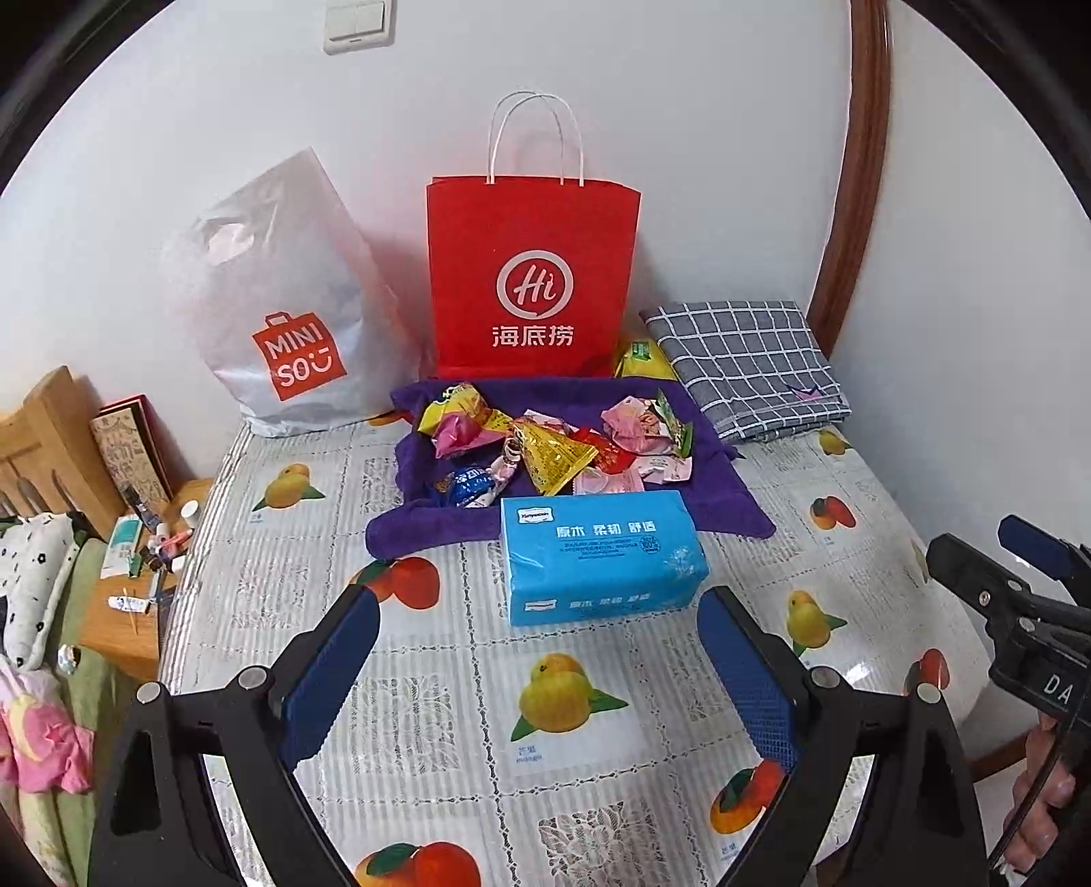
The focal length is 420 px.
Operator: For the red paper carrier bag at (528, 256) and the white plastic shopping bag at (281, 297), whose distance to the camera is larger?
Robot: red paper carrier bag
Operator: How much is the width of the blue rectangular tissue pack in centimeters? Digits only.
Robot: 9.9
Operator: closer to camera: the grey checked cloth at (751, 364) or the blue rectangular tissue pack?
Robot: blue rectangular tissue pack
Operator: The purple cloth at (717, 500) and the grey checked cloth at (751, 364): distance in centimeters? Digits only.
Robot: 30.4
